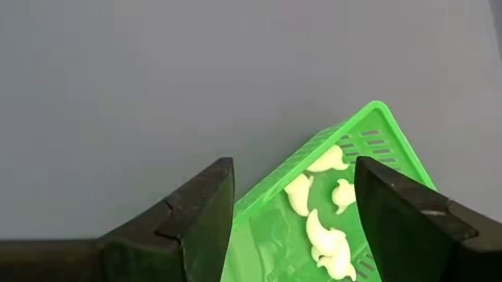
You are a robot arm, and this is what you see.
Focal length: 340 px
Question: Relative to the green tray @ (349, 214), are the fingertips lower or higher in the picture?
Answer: higher

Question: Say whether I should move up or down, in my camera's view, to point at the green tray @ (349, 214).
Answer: down

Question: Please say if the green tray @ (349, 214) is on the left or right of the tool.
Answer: right

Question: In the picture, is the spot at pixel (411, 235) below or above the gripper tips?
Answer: below

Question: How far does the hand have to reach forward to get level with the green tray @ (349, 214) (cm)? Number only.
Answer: 10.3

